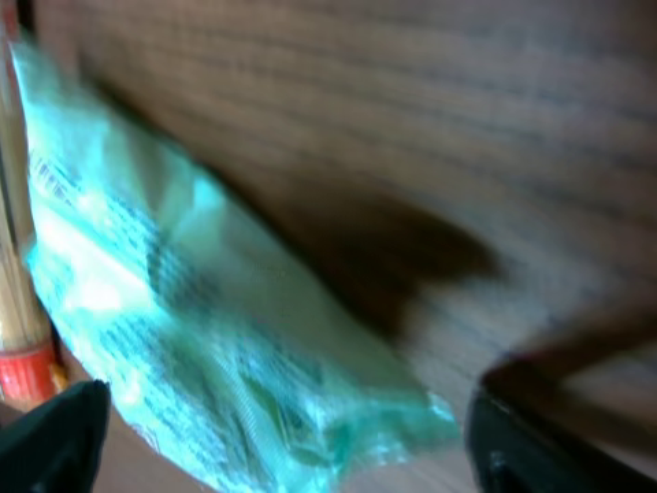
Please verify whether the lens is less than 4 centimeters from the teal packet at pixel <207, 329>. Nope
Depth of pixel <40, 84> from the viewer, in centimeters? The depth is 10.1 centimeters.
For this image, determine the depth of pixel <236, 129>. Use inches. I'd say 3.9 inches.
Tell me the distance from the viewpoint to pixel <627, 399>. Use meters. About 0.083 meters from the camera.
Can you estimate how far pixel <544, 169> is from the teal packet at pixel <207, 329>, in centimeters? About 6.9 centimeters, straight-line.
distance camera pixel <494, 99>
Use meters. The camera is 0.072 meters from pixel <494, 99>.
